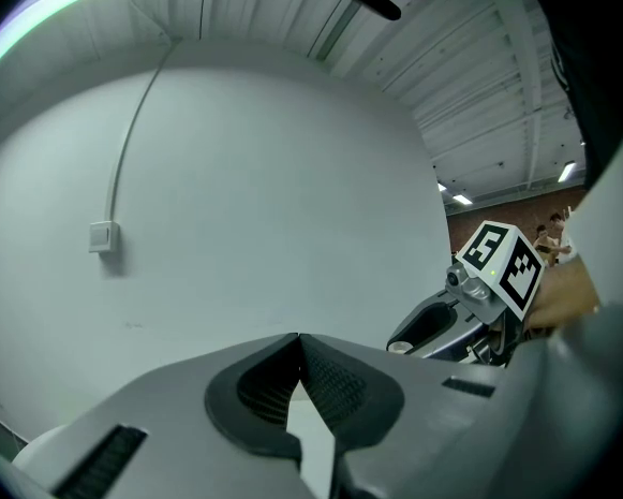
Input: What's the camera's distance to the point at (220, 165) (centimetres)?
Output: 44.6 cm
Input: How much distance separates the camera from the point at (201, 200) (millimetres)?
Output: 413 mm
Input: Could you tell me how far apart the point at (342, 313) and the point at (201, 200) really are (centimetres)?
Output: 62.9 cm
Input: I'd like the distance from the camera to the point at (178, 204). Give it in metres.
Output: 0.381 m
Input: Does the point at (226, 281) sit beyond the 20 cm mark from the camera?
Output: yes
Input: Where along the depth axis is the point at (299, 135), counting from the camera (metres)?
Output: 0.591 m
